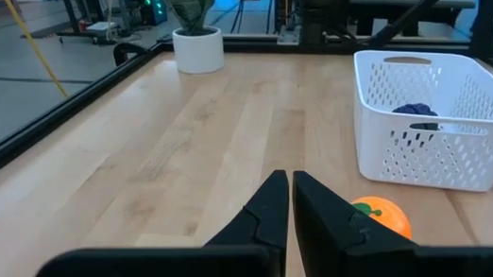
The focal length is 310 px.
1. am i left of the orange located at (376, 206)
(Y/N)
Y.
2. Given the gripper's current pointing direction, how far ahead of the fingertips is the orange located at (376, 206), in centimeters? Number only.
10
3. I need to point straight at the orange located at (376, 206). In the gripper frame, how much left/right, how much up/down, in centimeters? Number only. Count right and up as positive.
8, -8
